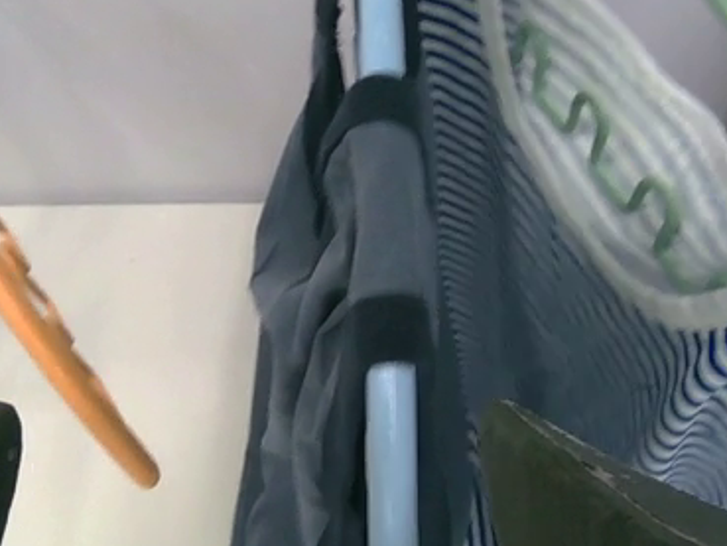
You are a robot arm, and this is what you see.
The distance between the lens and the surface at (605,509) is 0.10 metres.
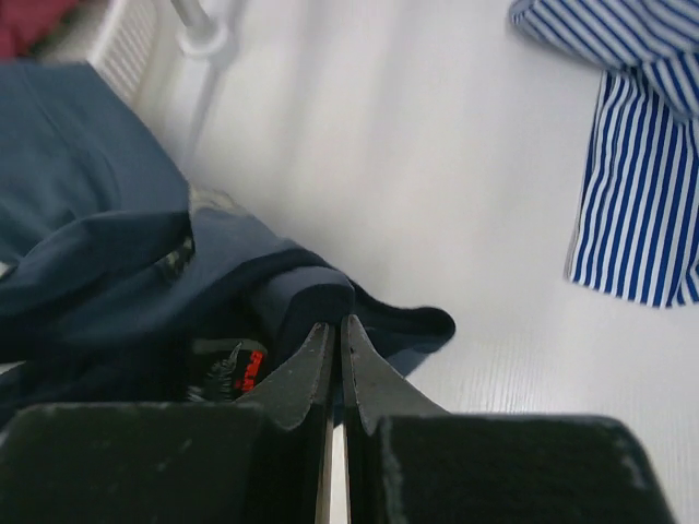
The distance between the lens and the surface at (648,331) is 0.34 metres.
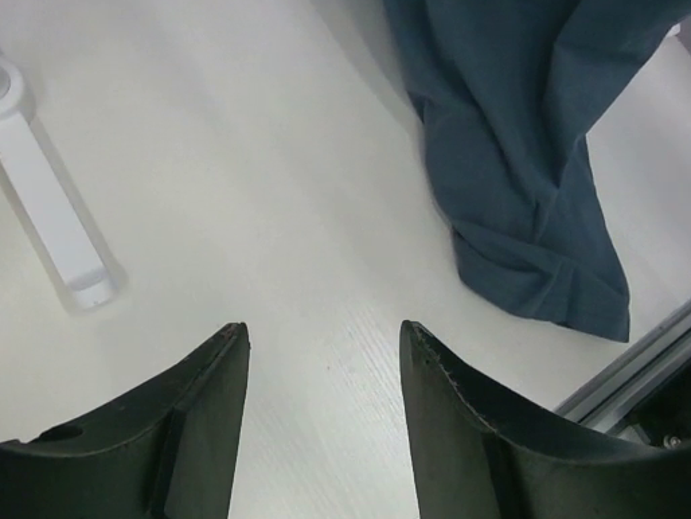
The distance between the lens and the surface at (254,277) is 0.41 metres.
